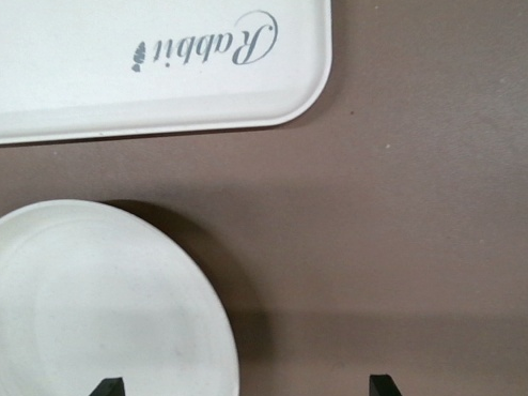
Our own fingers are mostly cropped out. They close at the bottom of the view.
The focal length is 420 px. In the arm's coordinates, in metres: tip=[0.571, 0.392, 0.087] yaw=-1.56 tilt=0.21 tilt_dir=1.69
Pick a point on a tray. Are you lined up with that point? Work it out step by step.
Tray: at (123, 49)
Where the gripper would land: (285, 313)
Offset right in the image ~ -0.094 m
Offset up in the image ~ 0.155 m
Image right, in the arm's axes = (cos(yaw), sin(yaw)) = (cos(-1.56), sin(-1.56)) = (0.011, -1.000)
Image up, in the arm's axes = (-sin(yaw), cos(yaw)) = (1.000, 0.011)
Move = offset right * image right + offset up * image up = -0.094 * (0.011, -1.000) + 0.155 * (1.000, 0.011) = (0.154, 0.096) m
Target = tip + move = (0.571, 0.392) + (0.154, 0.096) = (0.725, 0.488) m
Distance to move = sqrt(0.154**2 + 0.096**2) = 0.181 m
Lined up (within 0.02 m)? 0.181 >= 0.02, so no
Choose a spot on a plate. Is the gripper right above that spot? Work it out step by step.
Plate: at (91, 333)
Where the gripper would land: (285, 313)
Offset right in the image ~ -0.129 m
Offset up in the image ~ -0.021 m
Image right, in the arm's axes = (cos(yaw), sin(yaw)) = (cos(-1.56), sin(-1.56)) = (0.011, -1.000)
Image up, in the arm's axes = (-sin(yaw), cos(yaw)) = (1.000, 0.011)
Move = offset right * image right + offset up * image up = -0.129 * (0.011, -1.000) + (-0.021) * (1.000, 0.011) = (-0.022, 0.129) m
Target = tip + move = (0.571, 0.392) + (-0.022, 0.129) = (0.549, 0.521) m
Distance to move = sqrt((-0.022)**2 + 0.129**2) = 0.131 m
Lined up (within 0.02 m)? 0.131 >= 0.02, so no
